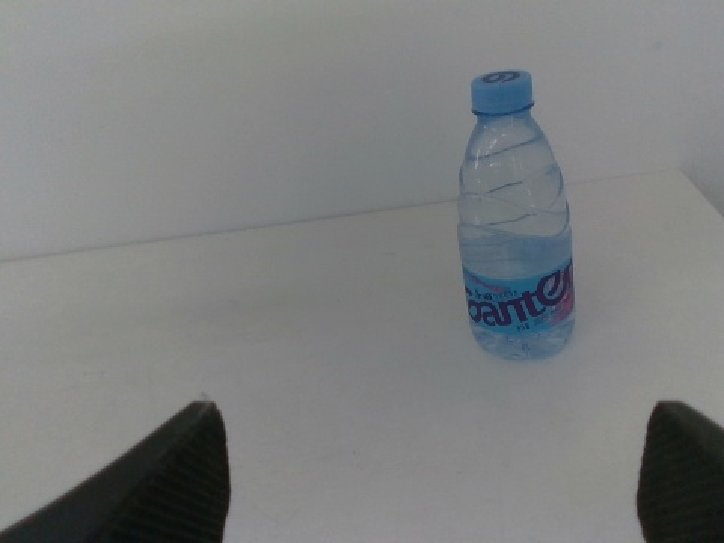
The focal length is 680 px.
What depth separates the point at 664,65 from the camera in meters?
0.559

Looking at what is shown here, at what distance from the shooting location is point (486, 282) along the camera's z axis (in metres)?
0.386

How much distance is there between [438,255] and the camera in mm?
548

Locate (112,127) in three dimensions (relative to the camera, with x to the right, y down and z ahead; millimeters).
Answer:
(-222, -128, 620)

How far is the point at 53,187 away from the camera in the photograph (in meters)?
0.654

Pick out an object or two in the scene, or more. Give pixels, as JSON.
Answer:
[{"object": "water bottle", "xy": [515, 227]}]

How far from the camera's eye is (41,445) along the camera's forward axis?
41.9 centimetres

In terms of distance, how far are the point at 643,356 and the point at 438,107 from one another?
29.3cm

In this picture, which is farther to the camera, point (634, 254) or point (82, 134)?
point (82, 134)

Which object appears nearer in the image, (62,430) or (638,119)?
(62,430)

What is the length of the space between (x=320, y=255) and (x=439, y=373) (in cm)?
20.5

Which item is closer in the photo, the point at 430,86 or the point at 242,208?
the point at 430,86

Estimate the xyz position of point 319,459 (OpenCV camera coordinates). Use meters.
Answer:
(-0.023, 0.101, 0.366)

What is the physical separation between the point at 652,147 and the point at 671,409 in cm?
54.5

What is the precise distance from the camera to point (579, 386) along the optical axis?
0.380m

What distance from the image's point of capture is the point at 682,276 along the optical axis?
0.460 m

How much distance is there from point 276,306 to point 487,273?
0.629 ft

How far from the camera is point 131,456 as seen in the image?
3.80 inches
